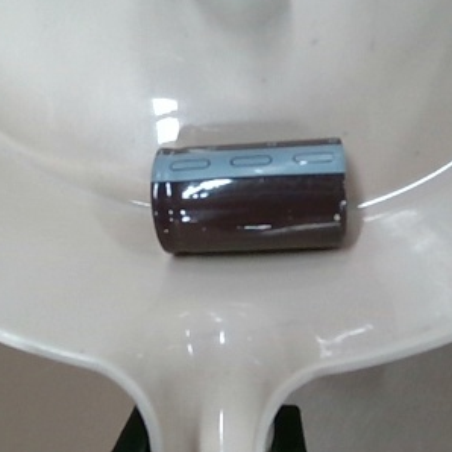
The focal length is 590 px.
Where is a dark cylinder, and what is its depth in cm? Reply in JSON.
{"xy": [255, 197], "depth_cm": 16.5}
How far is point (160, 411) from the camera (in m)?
0.129
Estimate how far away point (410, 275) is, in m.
0.140
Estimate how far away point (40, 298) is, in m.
0.141
